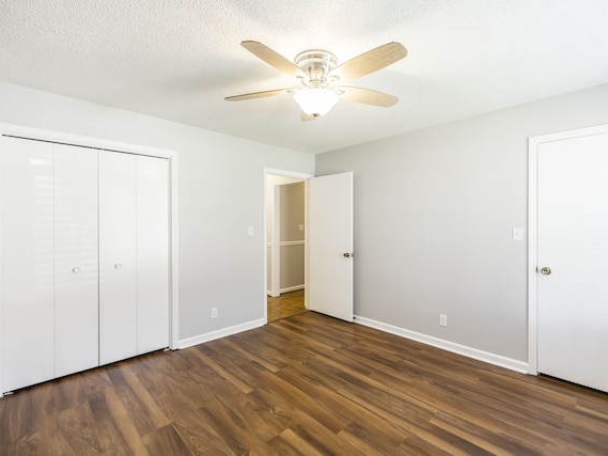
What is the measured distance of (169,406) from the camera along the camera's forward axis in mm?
2180

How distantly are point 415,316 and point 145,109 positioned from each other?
3453 millimetres

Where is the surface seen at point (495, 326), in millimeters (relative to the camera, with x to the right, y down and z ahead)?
(1795, 919, 2707)

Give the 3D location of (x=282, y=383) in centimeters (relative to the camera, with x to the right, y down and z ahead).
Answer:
(-17, 127, 244)

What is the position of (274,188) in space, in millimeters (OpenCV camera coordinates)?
(-519, -707, 5373)

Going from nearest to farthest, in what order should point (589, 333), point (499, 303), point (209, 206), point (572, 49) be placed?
point (572, 49) → point (589, 333) → point (499, 303) → point (209, 206)

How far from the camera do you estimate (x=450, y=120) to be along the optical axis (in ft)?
9.73

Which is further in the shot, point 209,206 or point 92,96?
point 209,206

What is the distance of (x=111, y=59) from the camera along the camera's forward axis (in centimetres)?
196

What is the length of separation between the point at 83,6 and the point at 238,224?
239 cm

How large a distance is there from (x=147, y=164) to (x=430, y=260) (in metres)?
3.07

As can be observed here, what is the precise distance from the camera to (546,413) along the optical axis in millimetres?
1957

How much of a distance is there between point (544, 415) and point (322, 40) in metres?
2.80

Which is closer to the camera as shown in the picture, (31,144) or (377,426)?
(377,426)

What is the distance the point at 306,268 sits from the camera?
456 cm

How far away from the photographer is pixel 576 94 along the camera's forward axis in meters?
2.26

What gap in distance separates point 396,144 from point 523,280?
1906mm

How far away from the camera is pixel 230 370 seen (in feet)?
8.85

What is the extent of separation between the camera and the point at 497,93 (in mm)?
2333

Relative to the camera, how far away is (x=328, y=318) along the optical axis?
4.12 metres

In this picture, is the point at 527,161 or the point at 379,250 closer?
the point at 527,161

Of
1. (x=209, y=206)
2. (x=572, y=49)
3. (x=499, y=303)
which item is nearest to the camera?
(x=572, y=49)

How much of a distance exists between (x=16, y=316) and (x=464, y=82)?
3.83 metres
